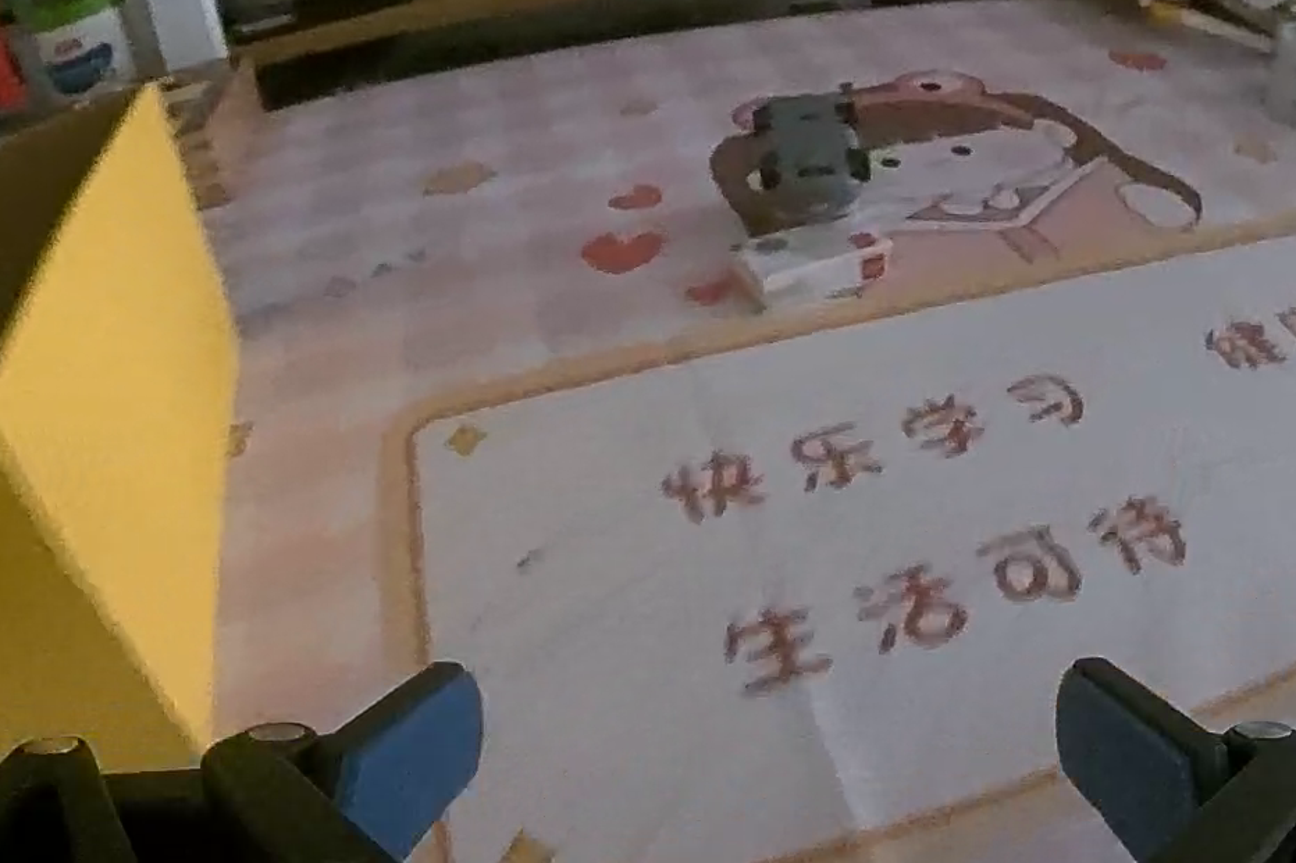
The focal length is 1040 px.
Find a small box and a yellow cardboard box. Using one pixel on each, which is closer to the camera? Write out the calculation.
Small box: at (810, 264), depth: about 35.5 cm
Yellow cardboard box: at (68, 496), depth: about 18.0 cm
Compare the depths: 18.0 < 35.5
Closer to the camera: yellow cardboard box
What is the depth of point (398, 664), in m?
0.244
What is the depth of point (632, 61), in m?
0.572
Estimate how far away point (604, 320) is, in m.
0.361
